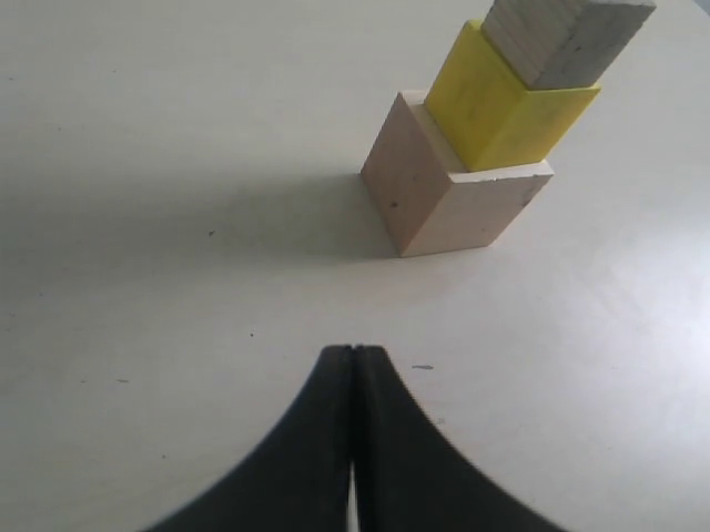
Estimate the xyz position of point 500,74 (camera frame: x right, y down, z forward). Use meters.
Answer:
(0.077, -0.087, 0.286)

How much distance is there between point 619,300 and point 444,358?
16.7 cm

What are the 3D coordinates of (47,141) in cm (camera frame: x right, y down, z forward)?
(-18.5, -6.1, 33.4)

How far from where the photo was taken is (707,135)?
0.615m

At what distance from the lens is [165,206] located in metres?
0.334

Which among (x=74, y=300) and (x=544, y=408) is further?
(x=544, y=408)

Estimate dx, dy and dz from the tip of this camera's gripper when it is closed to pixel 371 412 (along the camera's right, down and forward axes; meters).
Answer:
(0.001, -0.004, -0.031)

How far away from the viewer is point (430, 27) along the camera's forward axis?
1.845 feet

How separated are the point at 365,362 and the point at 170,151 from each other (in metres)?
0.294

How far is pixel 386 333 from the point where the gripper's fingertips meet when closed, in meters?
0.214

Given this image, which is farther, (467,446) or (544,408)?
(544,408)

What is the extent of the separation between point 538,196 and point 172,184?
290 mm

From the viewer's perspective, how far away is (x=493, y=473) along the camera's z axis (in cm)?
30.2

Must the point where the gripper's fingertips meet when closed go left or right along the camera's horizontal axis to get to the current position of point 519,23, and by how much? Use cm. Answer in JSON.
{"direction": "right", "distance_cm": 8.1}

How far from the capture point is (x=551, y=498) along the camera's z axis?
12.00 inches

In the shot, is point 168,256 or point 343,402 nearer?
point 343,402

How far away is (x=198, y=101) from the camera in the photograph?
0.394 m

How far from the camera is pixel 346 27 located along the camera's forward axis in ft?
1.683

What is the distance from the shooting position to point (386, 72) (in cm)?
49.0

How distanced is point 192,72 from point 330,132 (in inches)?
4.37

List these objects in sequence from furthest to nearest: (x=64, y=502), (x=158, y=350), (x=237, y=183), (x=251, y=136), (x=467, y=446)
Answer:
(x=251, y=136)
(x=237, y=183)
(x=467, y=446)
(x=158, y=350)
(x=64, y=502)

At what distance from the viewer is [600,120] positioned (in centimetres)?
56.1

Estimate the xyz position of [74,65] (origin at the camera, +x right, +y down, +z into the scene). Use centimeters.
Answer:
(-19.0, -12.0, 37.7)

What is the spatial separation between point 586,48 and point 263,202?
0.679 feet

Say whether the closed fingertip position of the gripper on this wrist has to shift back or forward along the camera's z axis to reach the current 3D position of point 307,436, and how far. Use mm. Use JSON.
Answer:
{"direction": "back", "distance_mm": 40}

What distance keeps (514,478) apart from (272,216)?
21.0cm

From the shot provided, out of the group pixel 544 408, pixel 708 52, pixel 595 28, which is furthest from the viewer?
pixel 708 52
